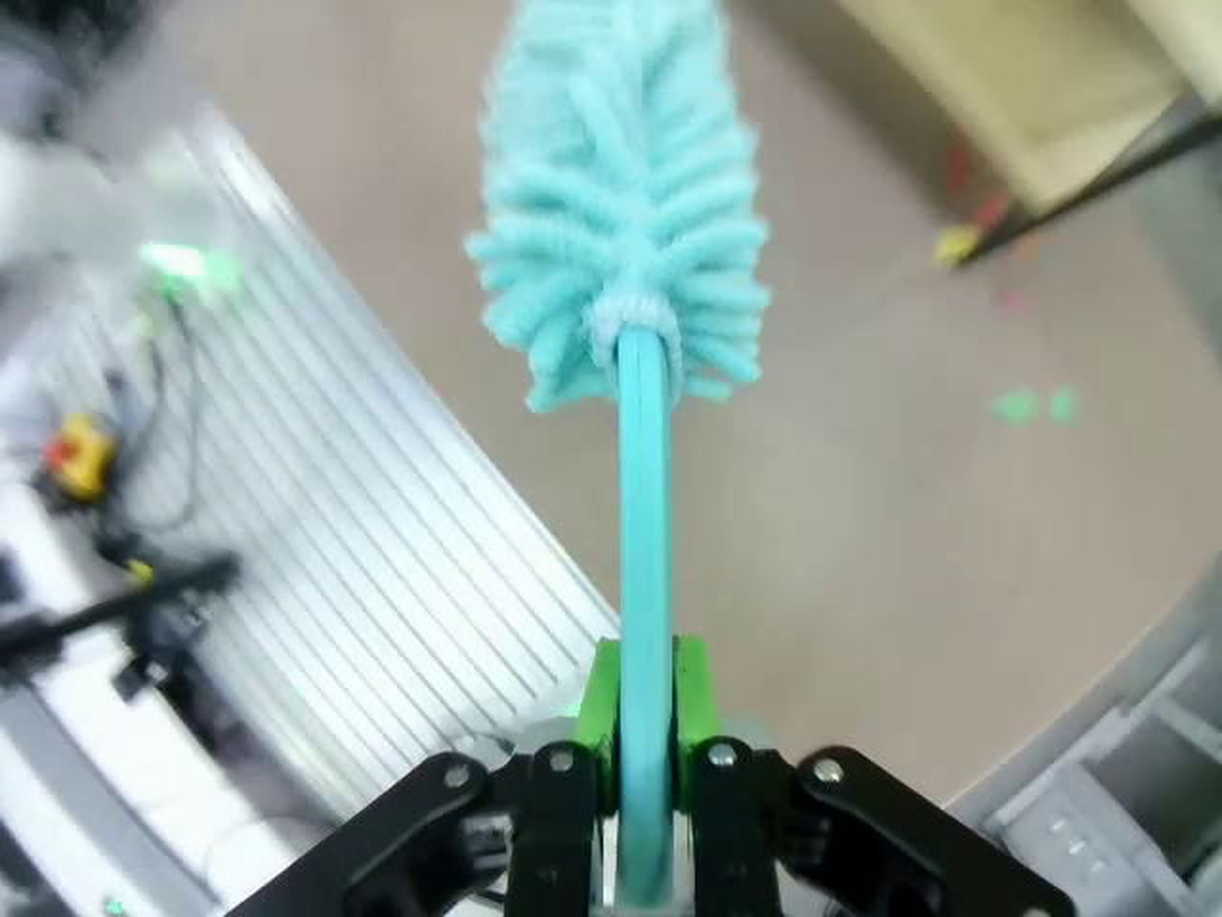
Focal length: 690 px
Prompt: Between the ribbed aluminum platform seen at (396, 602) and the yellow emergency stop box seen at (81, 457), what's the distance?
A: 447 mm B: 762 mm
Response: A

